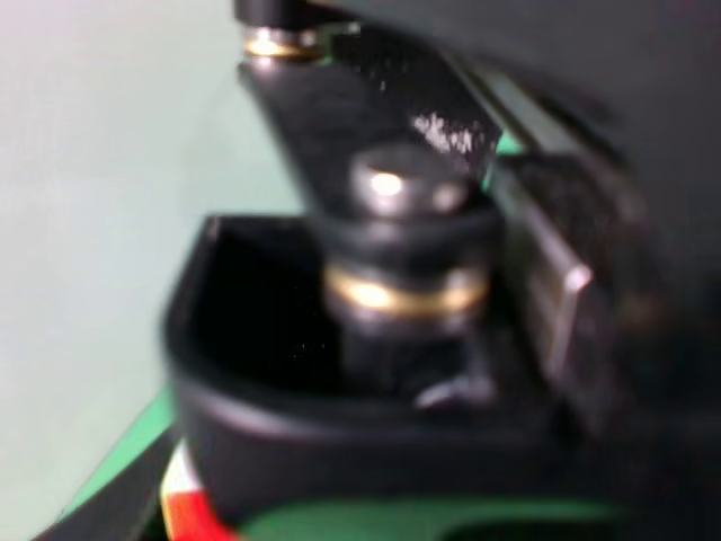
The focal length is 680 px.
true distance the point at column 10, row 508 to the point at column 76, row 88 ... 27 centimetres
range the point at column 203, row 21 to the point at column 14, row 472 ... 31 centimetres
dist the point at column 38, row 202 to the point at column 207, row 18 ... 15 centimetres
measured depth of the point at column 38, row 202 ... 39 centimetres
